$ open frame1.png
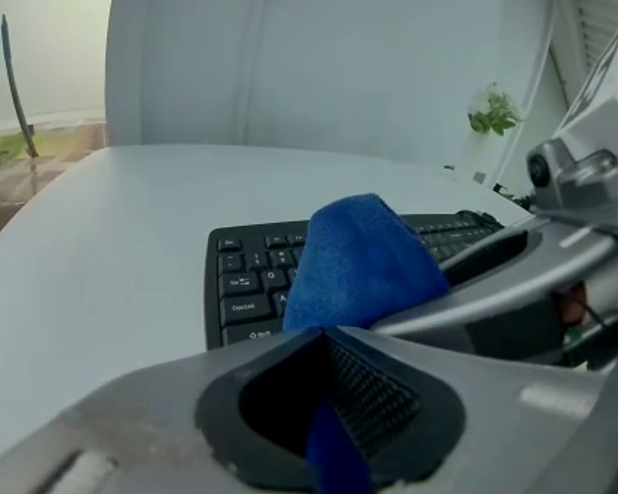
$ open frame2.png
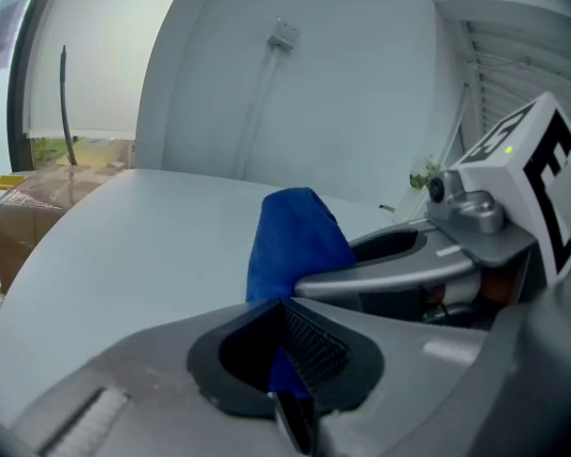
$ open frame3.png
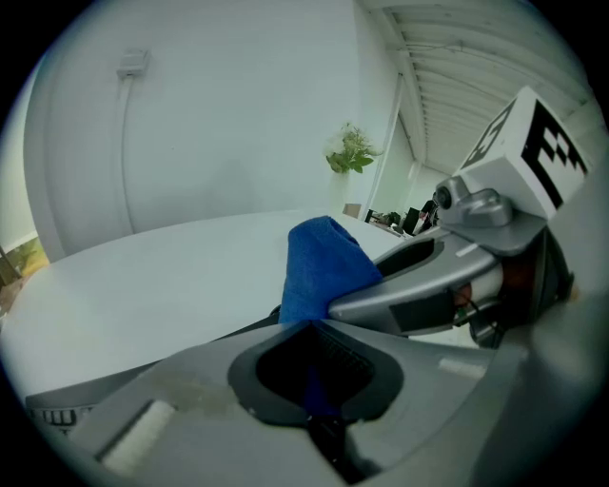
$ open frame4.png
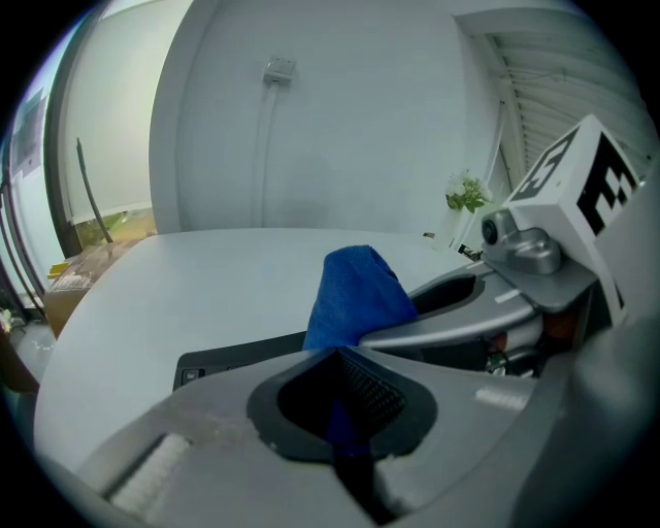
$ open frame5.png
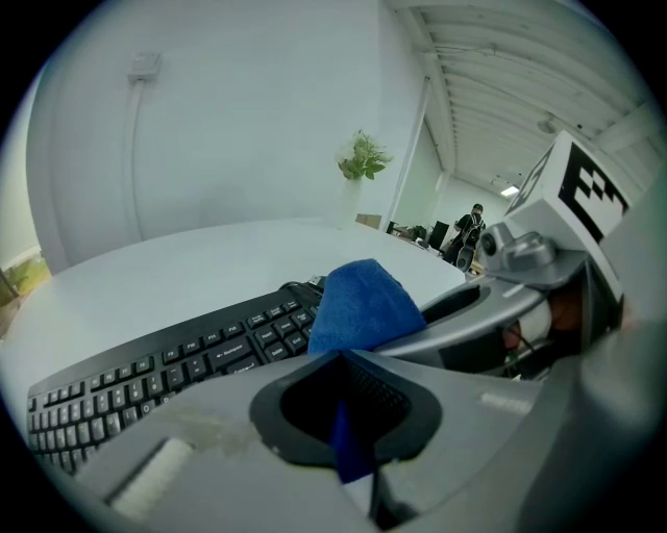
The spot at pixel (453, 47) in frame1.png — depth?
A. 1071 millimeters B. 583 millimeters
B
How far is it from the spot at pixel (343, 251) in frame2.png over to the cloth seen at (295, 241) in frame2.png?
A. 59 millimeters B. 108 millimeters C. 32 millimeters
C
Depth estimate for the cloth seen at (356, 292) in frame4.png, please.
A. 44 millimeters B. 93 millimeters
B
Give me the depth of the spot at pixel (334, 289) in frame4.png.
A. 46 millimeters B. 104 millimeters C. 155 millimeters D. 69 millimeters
B
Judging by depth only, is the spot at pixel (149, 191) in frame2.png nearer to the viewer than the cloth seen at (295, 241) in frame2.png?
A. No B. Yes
A
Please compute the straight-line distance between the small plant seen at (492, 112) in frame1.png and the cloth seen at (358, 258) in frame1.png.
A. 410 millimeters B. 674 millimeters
B
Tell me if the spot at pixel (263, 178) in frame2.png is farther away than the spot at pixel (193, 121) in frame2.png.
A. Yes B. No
A
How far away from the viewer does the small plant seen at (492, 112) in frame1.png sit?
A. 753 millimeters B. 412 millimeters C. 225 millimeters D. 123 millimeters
B
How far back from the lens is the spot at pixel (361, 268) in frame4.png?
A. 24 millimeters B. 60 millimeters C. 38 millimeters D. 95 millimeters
D
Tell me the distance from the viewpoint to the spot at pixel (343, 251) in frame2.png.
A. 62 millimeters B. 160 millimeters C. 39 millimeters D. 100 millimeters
D
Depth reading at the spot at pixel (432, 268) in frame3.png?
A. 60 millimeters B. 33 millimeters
A
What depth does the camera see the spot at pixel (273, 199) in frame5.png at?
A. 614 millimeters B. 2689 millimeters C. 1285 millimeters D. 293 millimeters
A
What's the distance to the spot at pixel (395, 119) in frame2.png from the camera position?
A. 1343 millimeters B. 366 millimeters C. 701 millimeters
C
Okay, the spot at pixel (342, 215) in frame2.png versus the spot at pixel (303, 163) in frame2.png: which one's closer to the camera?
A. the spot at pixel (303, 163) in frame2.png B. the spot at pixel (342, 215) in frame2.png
B
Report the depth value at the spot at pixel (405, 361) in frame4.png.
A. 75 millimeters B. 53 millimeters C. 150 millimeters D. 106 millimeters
A
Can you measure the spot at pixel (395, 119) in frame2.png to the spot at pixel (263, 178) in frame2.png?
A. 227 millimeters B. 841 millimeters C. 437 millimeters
B
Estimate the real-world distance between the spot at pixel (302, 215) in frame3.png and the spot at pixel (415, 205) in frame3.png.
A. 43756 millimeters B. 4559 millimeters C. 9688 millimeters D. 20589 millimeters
B
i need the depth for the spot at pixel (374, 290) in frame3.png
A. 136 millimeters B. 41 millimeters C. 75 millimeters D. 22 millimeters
C
